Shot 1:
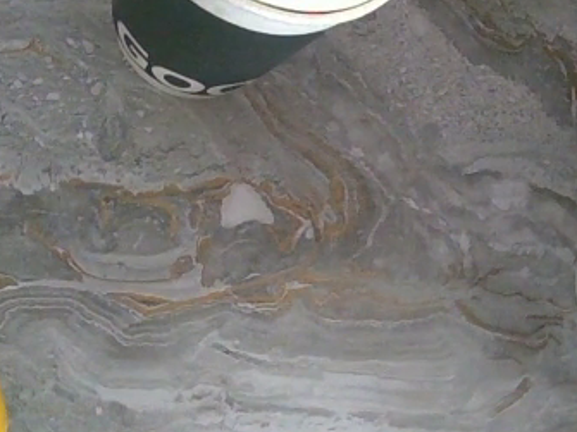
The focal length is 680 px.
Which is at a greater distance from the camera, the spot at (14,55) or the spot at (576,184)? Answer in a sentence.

It's the spot at (576,184).

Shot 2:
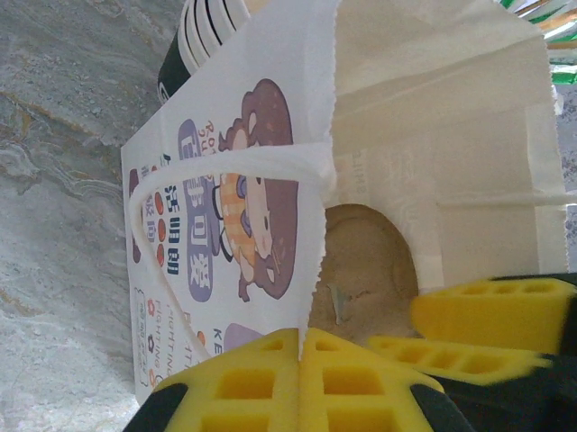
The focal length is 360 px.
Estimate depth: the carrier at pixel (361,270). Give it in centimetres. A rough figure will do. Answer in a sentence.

The camera is 20 centimeters from the carrier at pixel (361,270).

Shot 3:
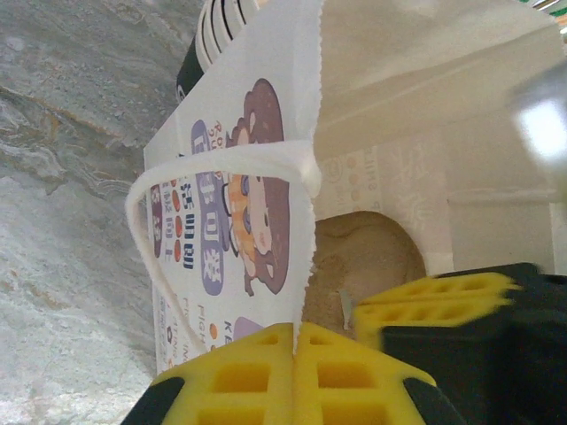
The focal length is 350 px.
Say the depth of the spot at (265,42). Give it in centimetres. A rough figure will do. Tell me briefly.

10 centimeters.

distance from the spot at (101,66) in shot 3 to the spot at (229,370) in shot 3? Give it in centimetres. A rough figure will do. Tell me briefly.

Close to 31 centimeters.

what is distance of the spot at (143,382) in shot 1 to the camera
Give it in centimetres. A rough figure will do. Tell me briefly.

Roughly 25 centimeters.

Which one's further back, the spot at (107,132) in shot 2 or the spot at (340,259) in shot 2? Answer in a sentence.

The spot at (107,132) in shot 2 is further.

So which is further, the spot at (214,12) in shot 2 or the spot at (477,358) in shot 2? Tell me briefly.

Probably the spot at (214,12) in shot 2.

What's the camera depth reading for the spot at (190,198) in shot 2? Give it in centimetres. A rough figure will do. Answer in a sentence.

The spot at (190,198) in shot 2 sits about 16 centimeters away.

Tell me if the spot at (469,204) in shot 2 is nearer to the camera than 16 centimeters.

No

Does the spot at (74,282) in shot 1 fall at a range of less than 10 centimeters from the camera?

No

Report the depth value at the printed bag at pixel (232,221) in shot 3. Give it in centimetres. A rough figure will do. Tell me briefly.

Somewhere near 13 centimeters.

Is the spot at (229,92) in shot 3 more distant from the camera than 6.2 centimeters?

Yes

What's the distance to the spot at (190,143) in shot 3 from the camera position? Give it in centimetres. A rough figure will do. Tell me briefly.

Roughly 17 centimeters from the viewpoint.

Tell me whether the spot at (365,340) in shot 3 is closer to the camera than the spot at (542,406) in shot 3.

No

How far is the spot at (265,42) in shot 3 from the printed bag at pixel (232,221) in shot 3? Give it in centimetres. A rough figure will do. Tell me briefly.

Roughly 6 centimeters in a straight line.

